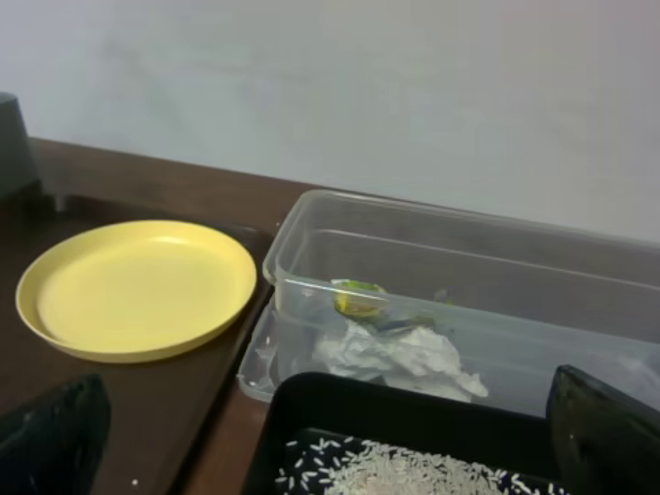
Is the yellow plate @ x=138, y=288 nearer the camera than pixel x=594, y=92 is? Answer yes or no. Yes.
